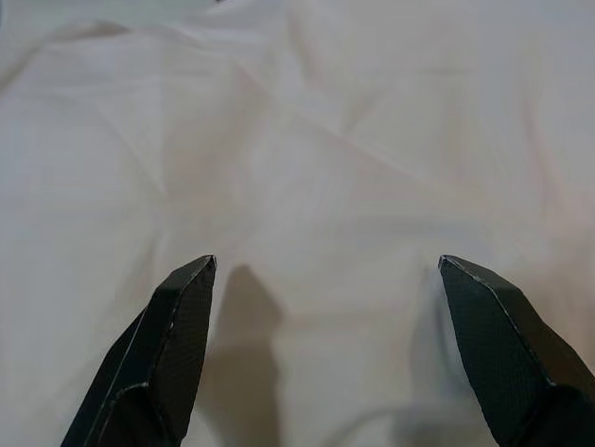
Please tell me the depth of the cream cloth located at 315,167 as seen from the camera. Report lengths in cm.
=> ~13.8 cm
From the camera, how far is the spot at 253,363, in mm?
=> ~106 mm
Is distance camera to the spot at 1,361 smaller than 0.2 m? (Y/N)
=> Y
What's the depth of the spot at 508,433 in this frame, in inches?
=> ~3.0 in
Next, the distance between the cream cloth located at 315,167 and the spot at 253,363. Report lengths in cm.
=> ~6.9 cm
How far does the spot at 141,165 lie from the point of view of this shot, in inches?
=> ~5.5 in
